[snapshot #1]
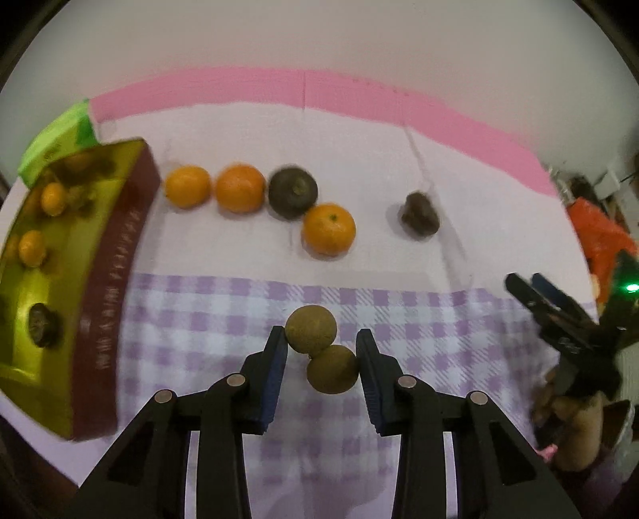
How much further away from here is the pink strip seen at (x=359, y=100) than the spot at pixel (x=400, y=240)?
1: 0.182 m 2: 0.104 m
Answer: 2
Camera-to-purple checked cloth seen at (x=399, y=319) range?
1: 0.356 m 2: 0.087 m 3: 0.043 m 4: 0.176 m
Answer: 4
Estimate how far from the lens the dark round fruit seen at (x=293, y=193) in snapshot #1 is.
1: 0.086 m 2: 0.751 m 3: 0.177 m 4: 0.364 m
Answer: 3
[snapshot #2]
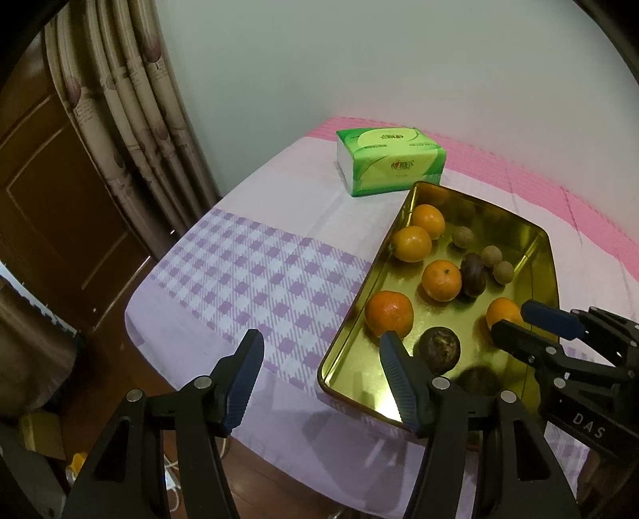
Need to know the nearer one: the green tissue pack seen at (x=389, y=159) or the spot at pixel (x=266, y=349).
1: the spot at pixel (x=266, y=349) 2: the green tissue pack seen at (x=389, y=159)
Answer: 1
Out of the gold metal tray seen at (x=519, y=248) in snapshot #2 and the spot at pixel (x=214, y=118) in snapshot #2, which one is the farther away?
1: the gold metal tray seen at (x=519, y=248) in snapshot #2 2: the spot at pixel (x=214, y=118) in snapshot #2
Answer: 2
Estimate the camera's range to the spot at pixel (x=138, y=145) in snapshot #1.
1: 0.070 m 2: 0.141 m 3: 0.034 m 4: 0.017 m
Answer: 2
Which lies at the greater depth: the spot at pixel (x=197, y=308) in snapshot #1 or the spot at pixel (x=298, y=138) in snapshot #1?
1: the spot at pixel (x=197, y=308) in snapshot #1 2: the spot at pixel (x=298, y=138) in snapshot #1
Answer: 2
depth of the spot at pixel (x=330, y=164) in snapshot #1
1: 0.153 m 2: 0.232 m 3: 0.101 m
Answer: 2
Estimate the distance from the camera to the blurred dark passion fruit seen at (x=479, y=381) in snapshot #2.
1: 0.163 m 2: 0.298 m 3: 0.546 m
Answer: 1
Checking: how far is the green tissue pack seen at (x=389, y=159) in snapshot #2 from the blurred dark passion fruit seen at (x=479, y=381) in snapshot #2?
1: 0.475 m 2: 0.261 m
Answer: 2
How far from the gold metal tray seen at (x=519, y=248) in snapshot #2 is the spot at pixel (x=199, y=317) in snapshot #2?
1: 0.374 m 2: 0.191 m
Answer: 1
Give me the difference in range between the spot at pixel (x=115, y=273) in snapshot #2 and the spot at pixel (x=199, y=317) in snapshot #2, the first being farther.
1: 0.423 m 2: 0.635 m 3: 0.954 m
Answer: 2
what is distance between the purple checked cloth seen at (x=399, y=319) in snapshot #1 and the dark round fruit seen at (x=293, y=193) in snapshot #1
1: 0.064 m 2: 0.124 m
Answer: 2
